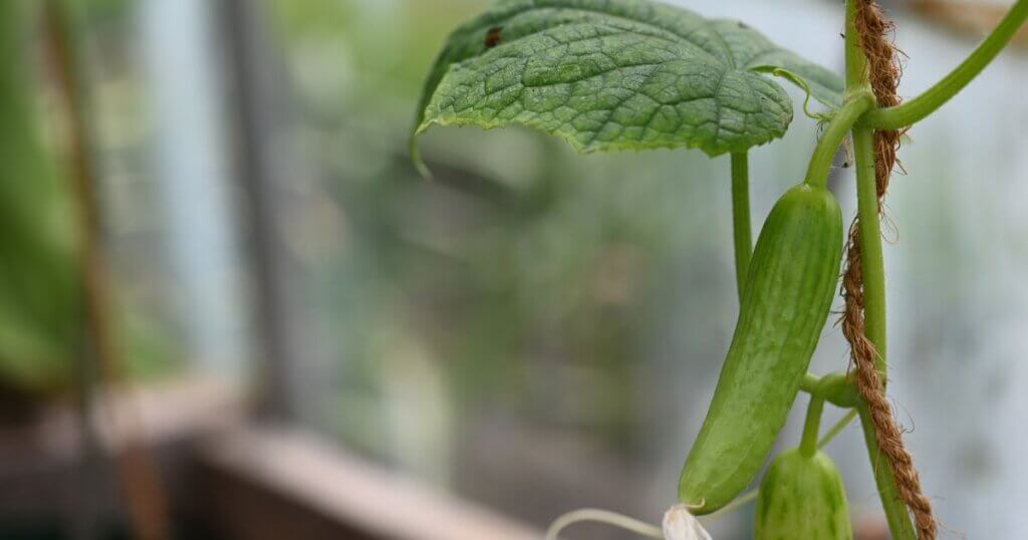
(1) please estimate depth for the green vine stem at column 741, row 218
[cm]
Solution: I'd estimate 45.8cm.
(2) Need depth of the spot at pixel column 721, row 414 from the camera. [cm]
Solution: The spot at pixel column 721, row 414 sits about 41.7cm away.
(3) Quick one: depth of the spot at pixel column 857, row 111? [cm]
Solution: About 42.3cm from the camera.
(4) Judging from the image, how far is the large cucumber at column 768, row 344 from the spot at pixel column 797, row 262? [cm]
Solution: It's about 2.3cm.
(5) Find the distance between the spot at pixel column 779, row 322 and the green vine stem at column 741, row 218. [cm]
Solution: Around 5.0cm.
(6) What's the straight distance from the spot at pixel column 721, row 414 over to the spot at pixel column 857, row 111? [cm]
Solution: Looks like 8.8cm.
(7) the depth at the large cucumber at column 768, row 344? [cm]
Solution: The depth is 41.7cm.
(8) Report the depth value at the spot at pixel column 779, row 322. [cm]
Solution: Approximately 41.7cm.
